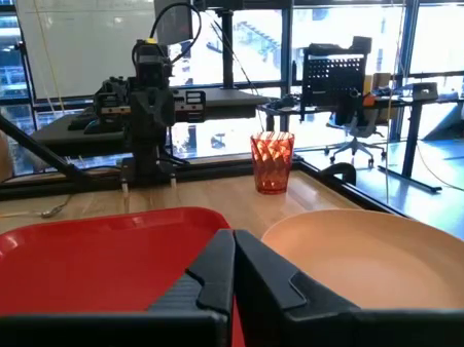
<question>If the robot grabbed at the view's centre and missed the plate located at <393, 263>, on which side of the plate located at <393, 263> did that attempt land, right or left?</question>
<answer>Left.</answer>
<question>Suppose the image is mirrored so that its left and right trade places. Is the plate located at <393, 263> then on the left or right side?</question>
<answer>Left.</answer>
